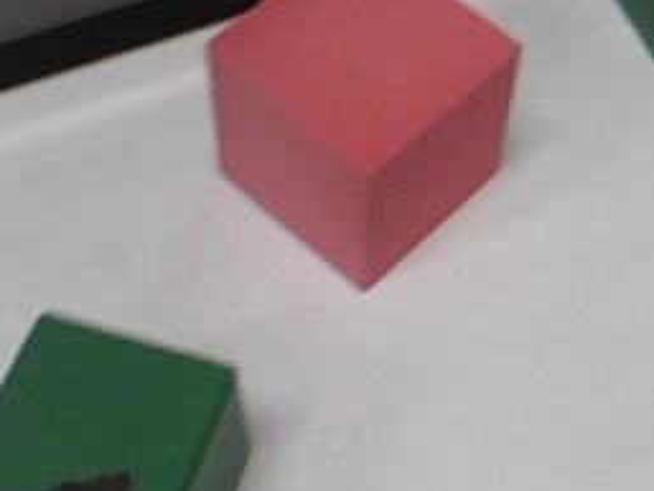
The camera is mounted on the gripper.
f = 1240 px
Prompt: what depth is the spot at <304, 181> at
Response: The depth is 13.5 in.

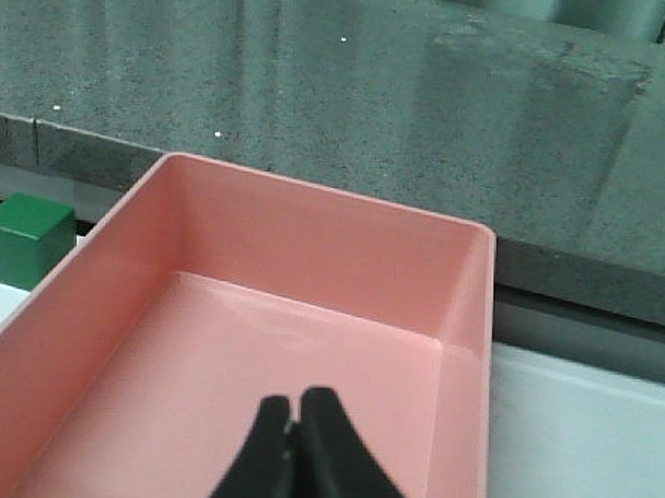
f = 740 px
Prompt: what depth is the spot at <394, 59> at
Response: The depth is 32.2 in.

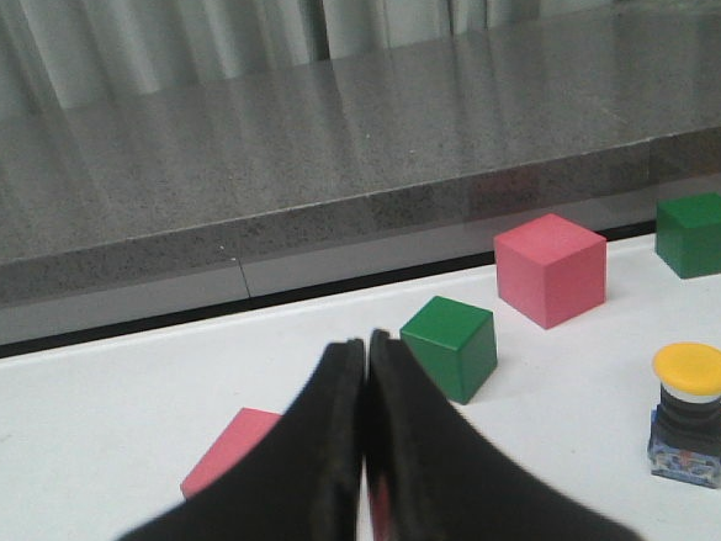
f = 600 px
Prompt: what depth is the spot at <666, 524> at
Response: The depth is 12.8 in.

